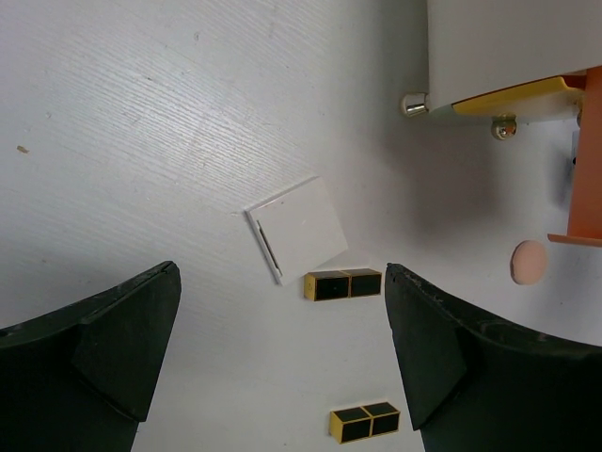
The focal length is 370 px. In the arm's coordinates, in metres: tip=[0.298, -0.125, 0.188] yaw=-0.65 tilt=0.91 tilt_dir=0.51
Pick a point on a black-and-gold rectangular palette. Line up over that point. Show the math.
Black-and-gold rectangular palette: at (343, 283)
Going straight down, the gripper lands at: (193, 235)
Offset right in the picture ≈ 0.133 m
Offset up in the picture ≈ -0.048 m
Picture right, in the arm's axes = (cos(yaw), sin(yaw)) = (cos(-0.65), sin(-0.65)) = (0.796, -0.605)
Picture up, in the arm's axes = (-sin(yaw), cos(yaw)) = (0.605, 0.796)
Move = offset right · picture right + offset up · picture up = 0.133 · (0.796, -0.605) + (-0.048) · (0.605, 0.796) = (0.077, -0.119) m
New position = tip + move = (0.298, -0.125) + (0.077, -0.119) = (0.375, -0.244) m
Length of the move = √(0.077² + (-0.119)²) = 0.142 m
Lined up before moving (within 0.02 m)? 0.142 ≥ 0.02, so no
